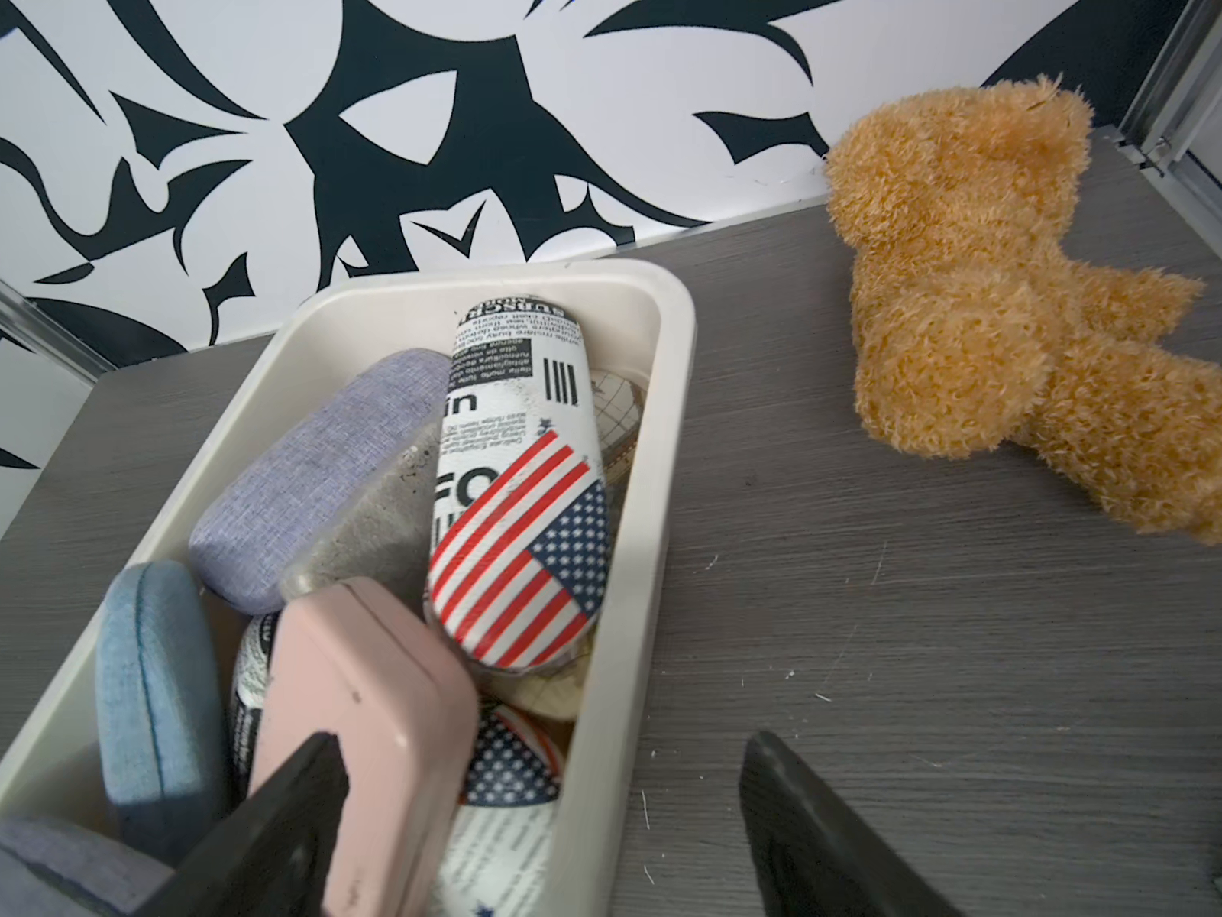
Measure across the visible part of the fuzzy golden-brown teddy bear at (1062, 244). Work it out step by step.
Physical size ≈ 21.8 cm
Endpoints: (1042, 79), (1093, 495)
Apparent size = √((1093 - 1042)² + (495 - 79)²) = 419 px
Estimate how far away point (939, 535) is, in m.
0.296
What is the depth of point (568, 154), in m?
0.474
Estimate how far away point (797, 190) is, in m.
0.481
